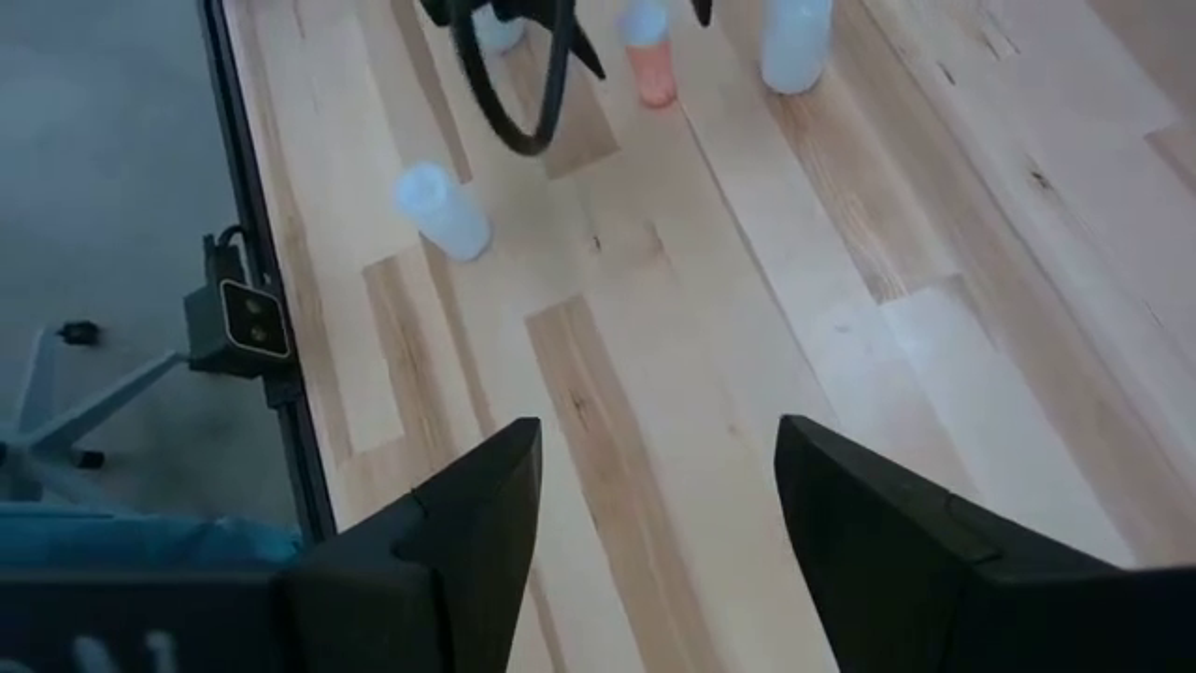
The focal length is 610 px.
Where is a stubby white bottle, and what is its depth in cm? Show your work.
Location: (795, 40)
Edge pixels: (764, 44), (829, 48)
Apparent size = √((829 - 764)² + (48 - 44)²) = 65 px
True size ≈ 3.5 cm
Depth = focal length · true size / apparent size = 610 · 3.5 / 65 = 32.8 cm
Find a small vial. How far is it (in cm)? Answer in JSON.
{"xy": [434, 202], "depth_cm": 31.1}
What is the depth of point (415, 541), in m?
0.063
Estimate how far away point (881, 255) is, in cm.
31.4
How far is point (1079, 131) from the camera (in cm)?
30.7
